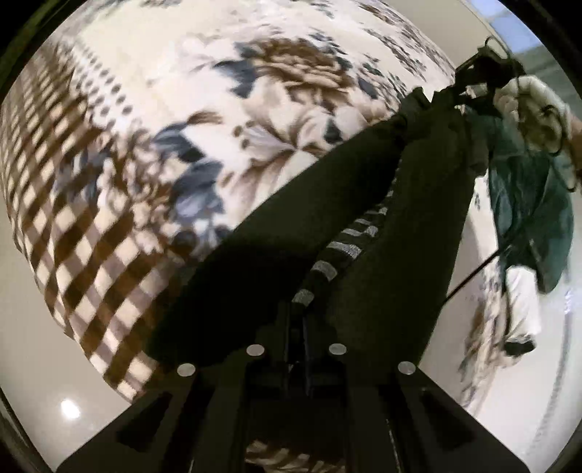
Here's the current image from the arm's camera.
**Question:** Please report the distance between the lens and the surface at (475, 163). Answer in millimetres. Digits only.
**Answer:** 199

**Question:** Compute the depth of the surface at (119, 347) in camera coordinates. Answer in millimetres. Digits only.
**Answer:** 112

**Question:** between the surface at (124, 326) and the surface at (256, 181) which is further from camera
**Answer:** surface at (256, 181)

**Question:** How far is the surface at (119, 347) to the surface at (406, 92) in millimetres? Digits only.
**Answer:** 576

